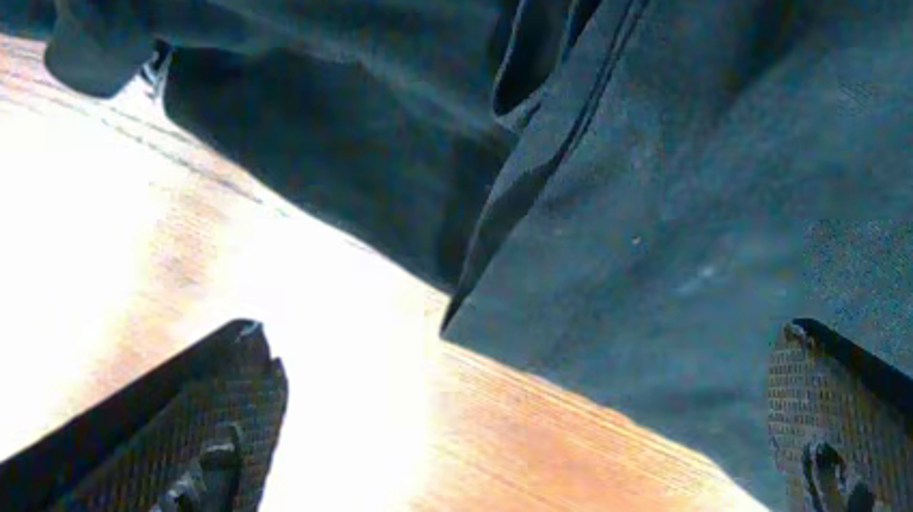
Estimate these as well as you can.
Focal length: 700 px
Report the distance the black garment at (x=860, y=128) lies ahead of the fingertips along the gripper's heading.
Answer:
0.040 m
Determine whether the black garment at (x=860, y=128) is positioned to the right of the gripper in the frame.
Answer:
yep
